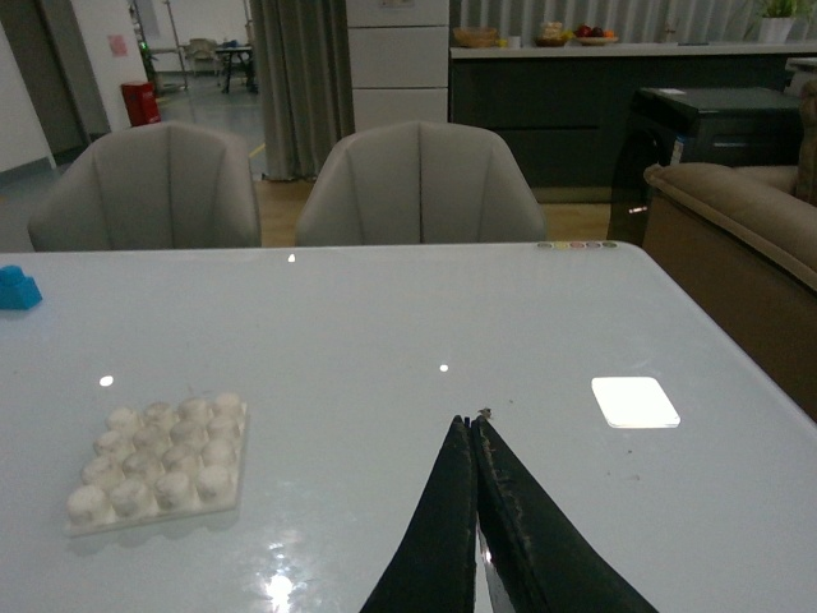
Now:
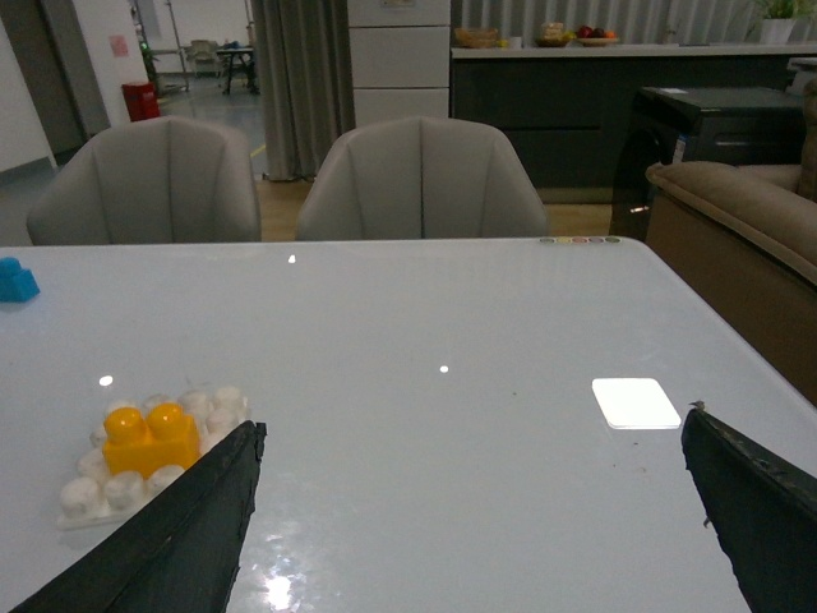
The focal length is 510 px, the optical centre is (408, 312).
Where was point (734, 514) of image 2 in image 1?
on the gripper
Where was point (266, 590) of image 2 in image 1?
[268, 598]
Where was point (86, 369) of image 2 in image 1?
[88, 377]
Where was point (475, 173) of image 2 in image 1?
[473, 177]
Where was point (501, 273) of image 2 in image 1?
[498, 278]
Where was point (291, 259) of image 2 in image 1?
[291, 262]
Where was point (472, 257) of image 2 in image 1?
[471, 261]
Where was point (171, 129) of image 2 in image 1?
[171, 135]
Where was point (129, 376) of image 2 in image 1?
[131, 383]
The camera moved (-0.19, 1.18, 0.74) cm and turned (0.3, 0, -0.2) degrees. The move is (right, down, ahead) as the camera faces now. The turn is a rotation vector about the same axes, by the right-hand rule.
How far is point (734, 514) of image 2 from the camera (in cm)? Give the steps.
In image 1: it moves with the camera, so can't triangulate
Depth ≈ 8.5 cm
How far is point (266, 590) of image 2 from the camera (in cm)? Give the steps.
In image 1: (268, 598)
Lens distortion: small
With the camera's turn undone = (268, 598) rotated by (-0.3, 0, 0.2) degrees = (267, 601)
Parallax in y = 601 - 590 = 11 px
Pixels from centre = 601 - 312 = 289 px
Depth = (focal length · move down - pixels from centre · move ahead) / parallax = (510 · 1.18 - 289 · 0.74) / 11 = (601.8 - 213.86) / 11 = 387.94 / 11 = 35.3 cm
